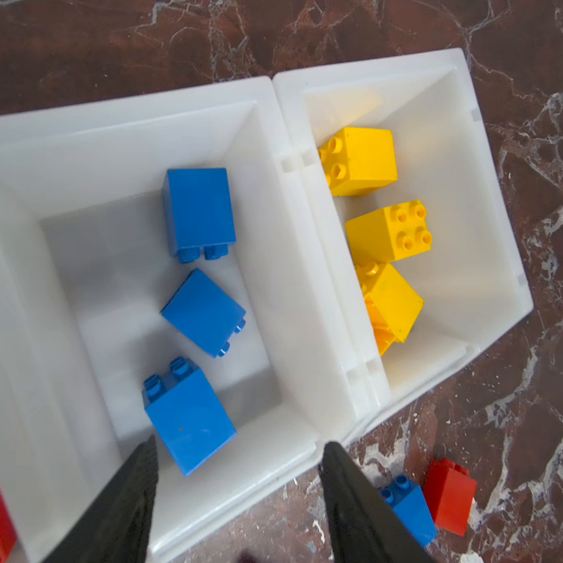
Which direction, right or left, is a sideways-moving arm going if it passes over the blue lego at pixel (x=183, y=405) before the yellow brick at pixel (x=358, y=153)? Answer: right
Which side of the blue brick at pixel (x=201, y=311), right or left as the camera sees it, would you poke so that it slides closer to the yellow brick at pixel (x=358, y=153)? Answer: left
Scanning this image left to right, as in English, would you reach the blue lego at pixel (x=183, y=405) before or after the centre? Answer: before
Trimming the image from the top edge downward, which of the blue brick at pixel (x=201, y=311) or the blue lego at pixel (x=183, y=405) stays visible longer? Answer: the blue lego
